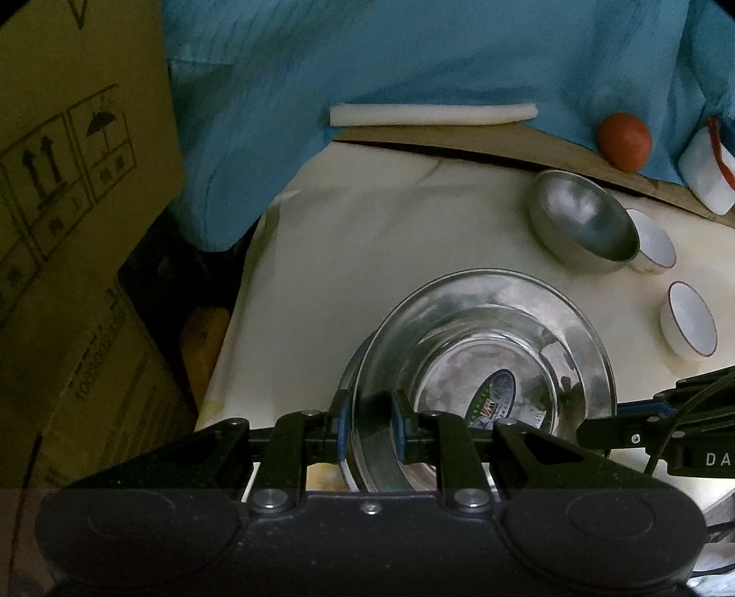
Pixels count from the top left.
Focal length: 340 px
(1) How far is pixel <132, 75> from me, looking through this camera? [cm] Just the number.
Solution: 6.2
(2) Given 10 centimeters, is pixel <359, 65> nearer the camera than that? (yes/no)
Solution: no
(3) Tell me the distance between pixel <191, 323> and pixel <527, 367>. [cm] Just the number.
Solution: 20.0
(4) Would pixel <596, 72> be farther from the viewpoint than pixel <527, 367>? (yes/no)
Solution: yes
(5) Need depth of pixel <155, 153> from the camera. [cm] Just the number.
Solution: 8.8
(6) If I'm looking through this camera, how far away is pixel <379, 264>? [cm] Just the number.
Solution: 26.9
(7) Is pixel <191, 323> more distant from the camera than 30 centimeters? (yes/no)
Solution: no
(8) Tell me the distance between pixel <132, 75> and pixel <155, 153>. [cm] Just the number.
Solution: 3.0
